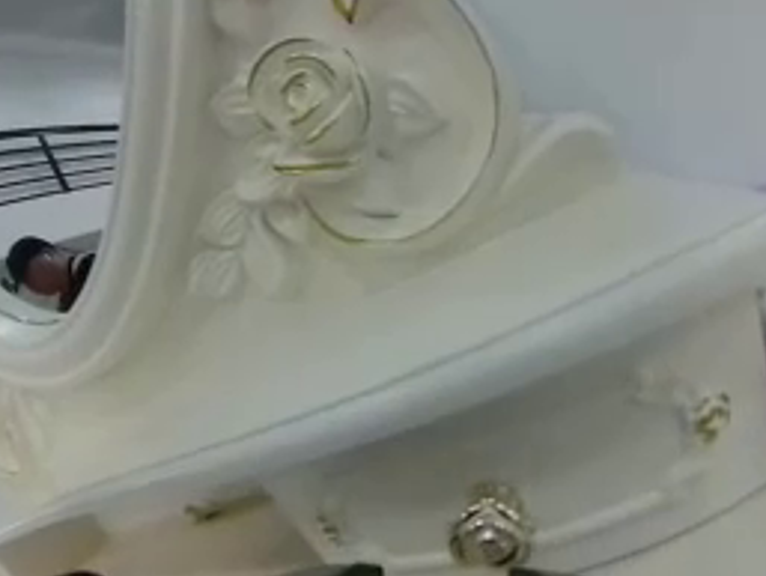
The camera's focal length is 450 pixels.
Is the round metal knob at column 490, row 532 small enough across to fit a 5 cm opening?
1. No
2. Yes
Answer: 2
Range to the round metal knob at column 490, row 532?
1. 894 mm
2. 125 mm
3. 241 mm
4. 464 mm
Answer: 2
